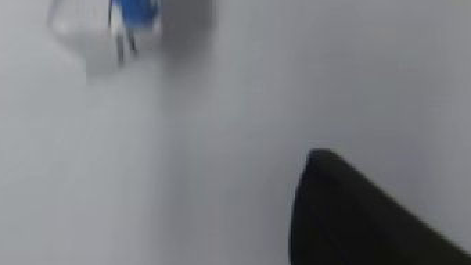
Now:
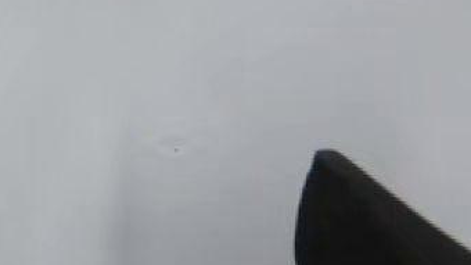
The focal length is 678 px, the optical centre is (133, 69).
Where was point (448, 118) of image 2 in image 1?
out of view
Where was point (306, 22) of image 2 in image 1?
out of view
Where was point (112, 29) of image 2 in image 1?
out of view
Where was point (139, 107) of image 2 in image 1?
out of view
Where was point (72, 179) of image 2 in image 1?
out of view
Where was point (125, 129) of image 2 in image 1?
out of view
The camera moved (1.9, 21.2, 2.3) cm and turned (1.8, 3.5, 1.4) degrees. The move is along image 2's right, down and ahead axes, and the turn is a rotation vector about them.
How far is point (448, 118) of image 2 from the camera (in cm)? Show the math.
In image 1: out of view, so can't triangulate
Depth by eye ≈ 28.1 cm
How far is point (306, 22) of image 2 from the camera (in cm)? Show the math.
In image 1: out of view, so can't triangulate
Depth by eye ≈ 27.9 cm
